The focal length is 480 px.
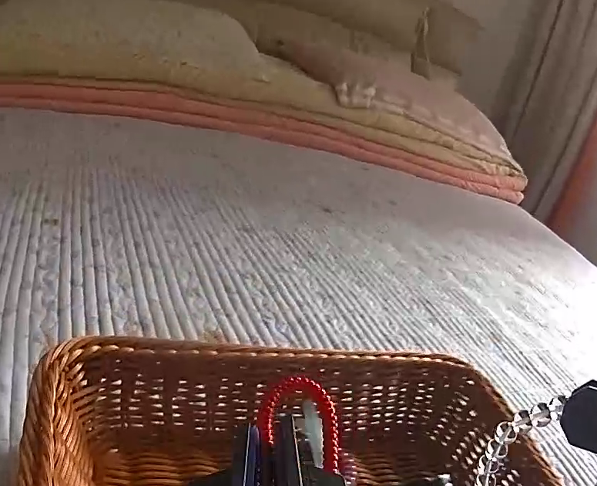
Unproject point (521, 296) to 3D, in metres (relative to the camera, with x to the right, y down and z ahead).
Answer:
(0.365, 0.076, 0.711)

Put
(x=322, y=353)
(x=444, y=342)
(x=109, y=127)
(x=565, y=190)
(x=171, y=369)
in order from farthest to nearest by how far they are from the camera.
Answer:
1. (x=565, y=190)
2. (x=109, y=127)
3. (x=444, y=342)
4. (x=322, y=353)
5. (x=171, y=369)

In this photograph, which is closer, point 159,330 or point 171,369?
point 171,369

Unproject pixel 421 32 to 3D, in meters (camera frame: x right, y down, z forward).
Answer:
(0.498, -0.860, 1.745)

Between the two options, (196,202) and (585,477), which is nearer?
(585,477)

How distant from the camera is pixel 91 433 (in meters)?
0.224

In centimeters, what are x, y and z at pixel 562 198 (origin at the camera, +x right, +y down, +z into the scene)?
(118.6, -23.9, 190.2)

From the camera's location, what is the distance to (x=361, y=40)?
165.9 cm

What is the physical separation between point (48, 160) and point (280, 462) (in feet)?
2.081

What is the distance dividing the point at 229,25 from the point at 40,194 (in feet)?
2.710

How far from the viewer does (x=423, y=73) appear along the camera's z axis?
1.808 meters

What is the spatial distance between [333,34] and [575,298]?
48.07 inches

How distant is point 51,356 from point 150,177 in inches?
18.66

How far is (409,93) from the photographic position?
1262mm

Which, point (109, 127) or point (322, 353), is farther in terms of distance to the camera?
point (109, 127)

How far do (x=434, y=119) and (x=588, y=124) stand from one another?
1.026 metres

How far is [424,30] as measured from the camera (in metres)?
1.744

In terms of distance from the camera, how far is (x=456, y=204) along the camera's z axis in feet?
3.749

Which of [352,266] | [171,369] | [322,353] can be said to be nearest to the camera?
[171,369]

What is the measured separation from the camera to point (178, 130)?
0.925 metres

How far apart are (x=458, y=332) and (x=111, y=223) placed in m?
0.406

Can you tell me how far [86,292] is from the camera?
0.361 metres

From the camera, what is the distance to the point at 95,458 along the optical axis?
8.57 inches
